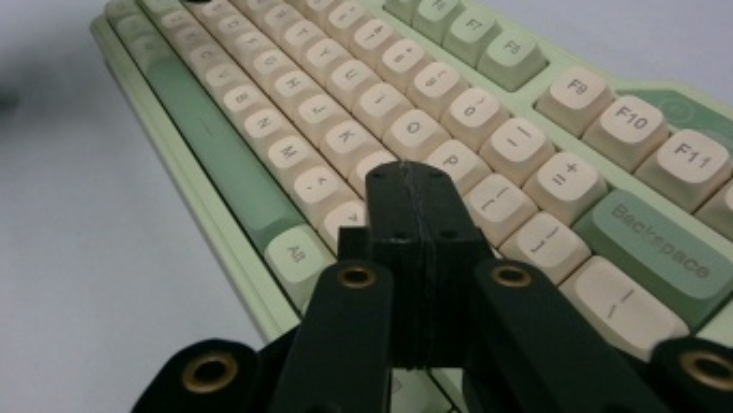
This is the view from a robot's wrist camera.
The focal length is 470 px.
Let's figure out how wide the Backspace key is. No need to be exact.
2 cm
